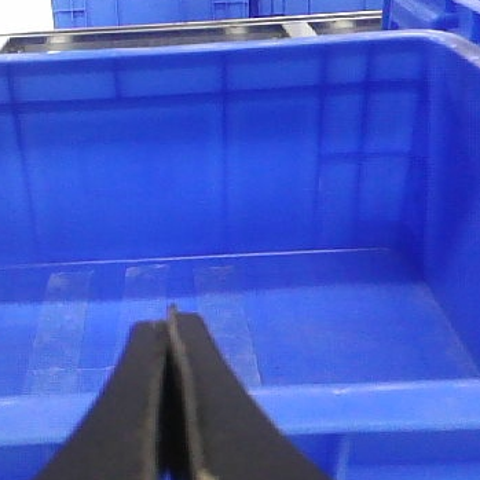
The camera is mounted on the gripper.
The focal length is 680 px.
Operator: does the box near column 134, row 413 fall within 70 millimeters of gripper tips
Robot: yes
